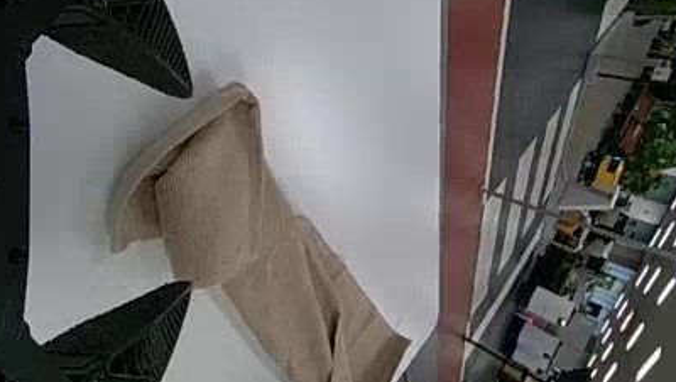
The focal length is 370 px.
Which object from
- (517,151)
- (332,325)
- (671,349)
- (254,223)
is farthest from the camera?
(671,349)

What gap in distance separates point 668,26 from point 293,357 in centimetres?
1113.1

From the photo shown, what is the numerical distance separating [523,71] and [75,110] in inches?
150.68

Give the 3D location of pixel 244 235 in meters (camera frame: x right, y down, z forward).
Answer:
(-0.080, 0.039, 0.314)

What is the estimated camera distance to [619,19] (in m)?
6.085

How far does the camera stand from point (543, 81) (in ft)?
13.151

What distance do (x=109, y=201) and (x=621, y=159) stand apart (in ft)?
33.800

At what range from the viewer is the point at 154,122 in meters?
0.268

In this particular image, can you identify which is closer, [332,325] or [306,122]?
[306,122]

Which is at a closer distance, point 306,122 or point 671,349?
point 306,122

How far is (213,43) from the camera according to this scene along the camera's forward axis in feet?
0.926

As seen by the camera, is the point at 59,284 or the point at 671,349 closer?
the point at 59,284

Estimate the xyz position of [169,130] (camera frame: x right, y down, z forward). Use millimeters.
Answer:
(-125, -45, 270)

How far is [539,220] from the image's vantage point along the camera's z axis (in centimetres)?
690.2

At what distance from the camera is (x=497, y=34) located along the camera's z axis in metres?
2.668

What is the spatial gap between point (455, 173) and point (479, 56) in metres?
0.894

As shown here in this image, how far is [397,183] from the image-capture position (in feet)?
1.895

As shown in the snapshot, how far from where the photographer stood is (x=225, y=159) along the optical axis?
11.21 inches

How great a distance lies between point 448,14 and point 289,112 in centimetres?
205.4

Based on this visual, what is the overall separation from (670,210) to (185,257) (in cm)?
1259.6

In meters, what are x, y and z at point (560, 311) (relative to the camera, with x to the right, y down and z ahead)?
(4.669, 2.544, 7.649)

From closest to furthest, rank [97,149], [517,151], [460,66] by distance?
[97,149], [460,66], [517,151]

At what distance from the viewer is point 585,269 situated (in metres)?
8.786
